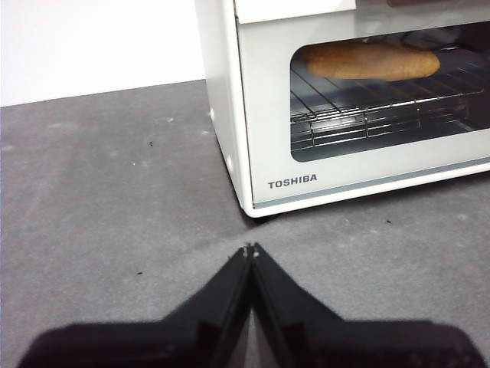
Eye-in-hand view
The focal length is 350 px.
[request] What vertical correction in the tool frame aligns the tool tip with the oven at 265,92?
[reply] 47 mm up.
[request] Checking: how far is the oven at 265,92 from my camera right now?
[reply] Around 232 mm.
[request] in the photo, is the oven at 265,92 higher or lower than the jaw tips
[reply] Higher.
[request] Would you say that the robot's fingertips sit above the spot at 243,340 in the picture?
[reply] Yes.
